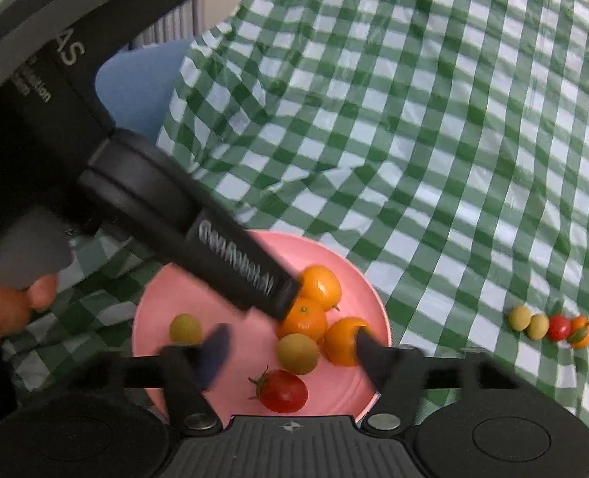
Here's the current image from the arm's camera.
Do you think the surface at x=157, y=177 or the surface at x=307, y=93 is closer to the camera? the surface at x=157, y=177
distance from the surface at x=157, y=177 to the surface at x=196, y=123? 31.7cm
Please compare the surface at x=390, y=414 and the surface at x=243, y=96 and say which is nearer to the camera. the surface at x=390, y=414
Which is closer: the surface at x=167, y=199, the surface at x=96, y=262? the surface at x=167, y=199
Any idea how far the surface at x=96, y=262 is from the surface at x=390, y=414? 26.9cm
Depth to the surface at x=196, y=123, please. 35.5cm
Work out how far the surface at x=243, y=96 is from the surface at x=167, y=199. 37.9cm
